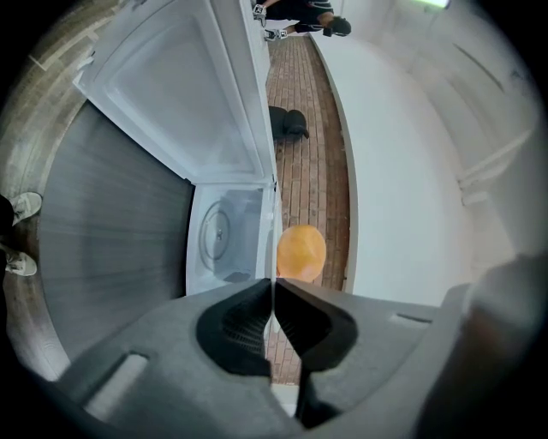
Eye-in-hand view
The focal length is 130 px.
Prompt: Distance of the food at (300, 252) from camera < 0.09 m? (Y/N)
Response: N.

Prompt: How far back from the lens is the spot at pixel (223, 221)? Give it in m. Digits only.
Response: 0.397

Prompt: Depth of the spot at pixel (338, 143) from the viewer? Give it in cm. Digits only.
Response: 82.8

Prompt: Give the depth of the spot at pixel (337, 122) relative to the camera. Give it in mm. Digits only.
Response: 853

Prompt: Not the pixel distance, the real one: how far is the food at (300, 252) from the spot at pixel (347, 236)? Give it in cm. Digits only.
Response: 75.1

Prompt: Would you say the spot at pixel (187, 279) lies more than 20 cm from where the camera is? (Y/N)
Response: Y.

